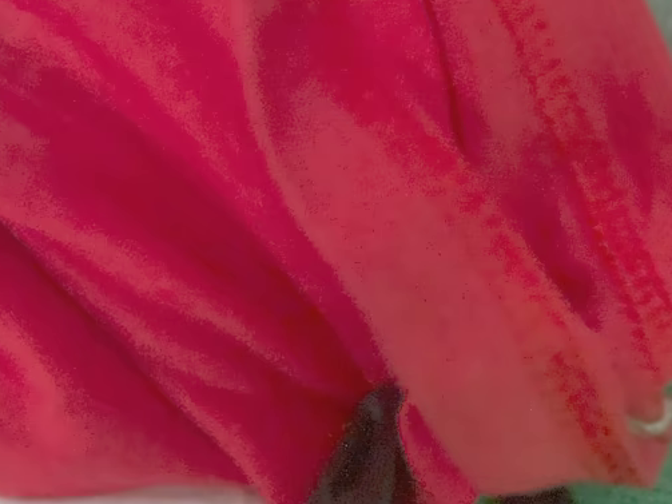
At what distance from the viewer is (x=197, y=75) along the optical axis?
0.090 m

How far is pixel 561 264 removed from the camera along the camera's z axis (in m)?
0.074

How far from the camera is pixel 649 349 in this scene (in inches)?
2.76

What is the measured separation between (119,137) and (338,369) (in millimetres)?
44

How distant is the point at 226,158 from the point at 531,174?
4.0 cm

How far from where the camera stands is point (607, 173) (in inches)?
2.83

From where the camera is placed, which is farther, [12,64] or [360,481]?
[12,64]

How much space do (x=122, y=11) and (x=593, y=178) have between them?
0.212 feet

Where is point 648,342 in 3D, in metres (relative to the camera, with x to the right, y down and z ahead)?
(0.035, 0.010, 0.070)

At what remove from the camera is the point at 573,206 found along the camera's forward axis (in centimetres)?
7.3

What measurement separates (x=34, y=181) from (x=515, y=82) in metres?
0.066

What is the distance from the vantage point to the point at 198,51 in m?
0.090

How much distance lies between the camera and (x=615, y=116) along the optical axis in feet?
0.237

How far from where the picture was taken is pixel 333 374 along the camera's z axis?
0.088 metres

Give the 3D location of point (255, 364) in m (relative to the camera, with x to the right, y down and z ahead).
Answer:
(-0.011, 0.015, 0.090)

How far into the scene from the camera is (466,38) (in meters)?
0.077

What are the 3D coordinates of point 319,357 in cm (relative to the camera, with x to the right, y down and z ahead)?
(-0.2, 1.4, 8.8)

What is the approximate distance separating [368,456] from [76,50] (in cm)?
6.7

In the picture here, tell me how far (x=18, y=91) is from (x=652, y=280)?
0.294ft
